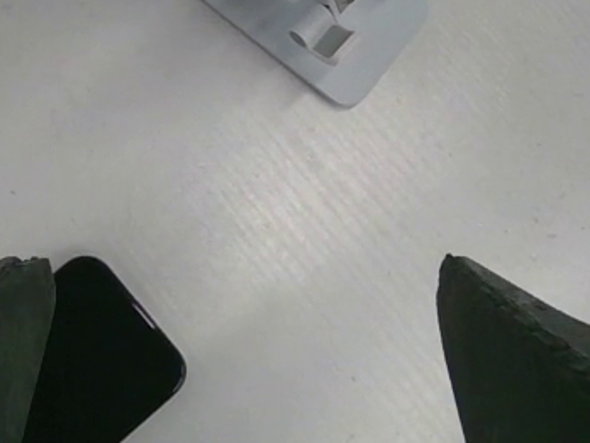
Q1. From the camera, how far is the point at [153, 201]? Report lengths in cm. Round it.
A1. approx. 31cm

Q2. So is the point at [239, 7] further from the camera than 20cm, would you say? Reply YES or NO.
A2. YES

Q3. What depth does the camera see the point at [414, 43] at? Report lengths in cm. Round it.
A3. approx. 33cm

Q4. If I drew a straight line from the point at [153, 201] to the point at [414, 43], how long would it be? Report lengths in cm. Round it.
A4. approx. 14cm

